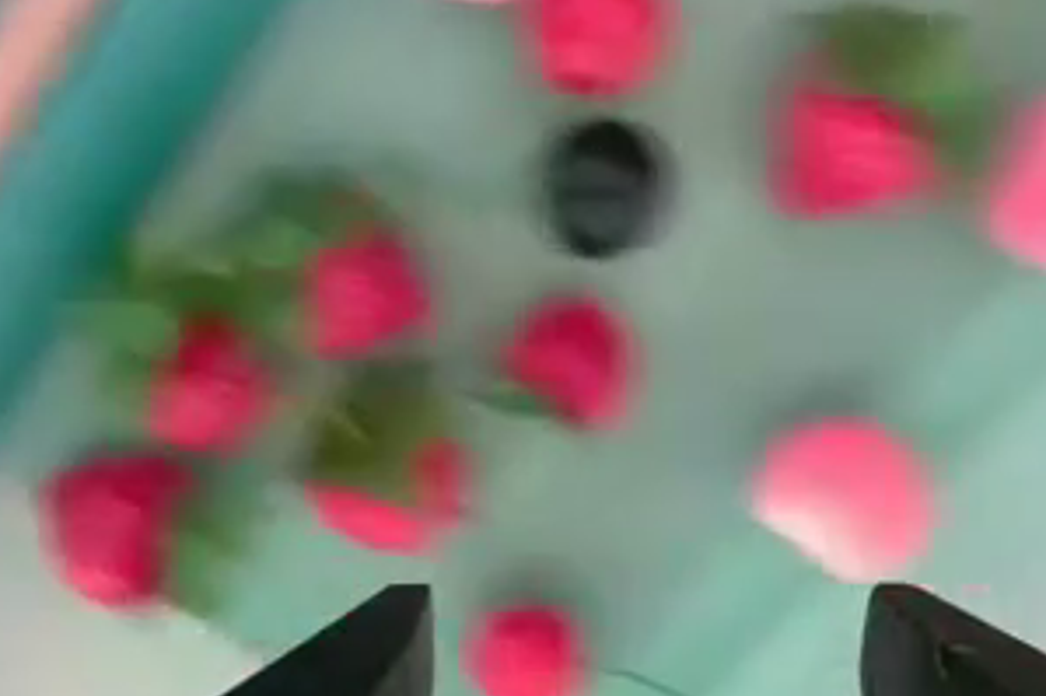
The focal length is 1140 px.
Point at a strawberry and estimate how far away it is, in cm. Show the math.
Position in the image: (568, 358)
Opposite edges: (525, 318), (627, 397)
Span in pixels = sqrt((627 - 525)^2 + (397 - 318)^2) = 129 px
True span ≈ 2.7 cm
Depth = focal length * true span / span in pixels = 1140 * 2.7 / 129 = 23.9 cm
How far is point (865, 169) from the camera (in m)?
0.203
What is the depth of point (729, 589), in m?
0.258
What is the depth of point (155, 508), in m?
0.235
